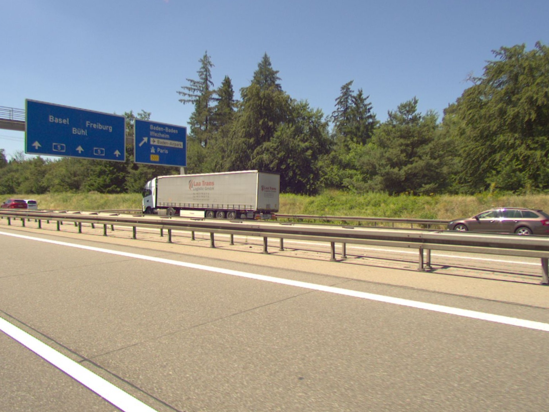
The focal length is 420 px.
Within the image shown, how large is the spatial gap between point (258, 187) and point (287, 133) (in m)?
25.5

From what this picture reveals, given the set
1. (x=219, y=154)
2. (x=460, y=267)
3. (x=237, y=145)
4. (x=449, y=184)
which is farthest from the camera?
(x=219, y=154)

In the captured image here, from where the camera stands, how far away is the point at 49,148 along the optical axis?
35186 mm

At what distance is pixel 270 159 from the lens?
187ft

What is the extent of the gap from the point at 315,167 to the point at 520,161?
2513 cm

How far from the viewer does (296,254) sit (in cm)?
1054

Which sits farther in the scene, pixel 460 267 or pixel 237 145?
pixel 237 145

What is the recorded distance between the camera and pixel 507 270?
852cm

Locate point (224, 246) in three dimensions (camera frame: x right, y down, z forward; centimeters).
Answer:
(-150, 117, 1251)

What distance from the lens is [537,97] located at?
3519 cm

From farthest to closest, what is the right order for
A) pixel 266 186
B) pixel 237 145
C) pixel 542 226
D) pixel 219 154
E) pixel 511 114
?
pixel 219 154 → pixel 237 145 → pixel 511 114 → pixel 266 186 → pixel 542 226

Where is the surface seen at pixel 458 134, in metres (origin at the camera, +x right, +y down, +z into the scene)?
(19.82, -7.54, 45.97)

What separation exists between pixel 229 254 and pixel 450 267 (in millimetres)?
5059

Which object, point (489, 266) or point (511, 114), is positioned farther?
point (511, 114)

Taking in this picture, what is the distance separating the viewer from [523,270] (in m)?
8.33

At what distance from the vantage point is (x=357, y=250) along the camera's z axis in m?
11.6

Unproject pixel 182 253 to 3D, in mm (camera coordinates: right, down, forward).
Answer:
(-2380, 1191, 10622)

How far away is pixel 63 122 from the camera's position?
36.2 m

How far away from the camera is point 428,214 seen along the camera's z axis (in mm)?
28043

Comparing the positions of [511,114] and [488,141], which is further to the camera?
[488,141]

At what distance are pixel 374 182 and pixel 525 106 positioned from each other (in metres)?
13.9

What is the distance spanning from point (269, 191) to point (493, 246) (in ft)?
77.2

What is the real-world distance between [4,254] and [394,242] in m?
9.61
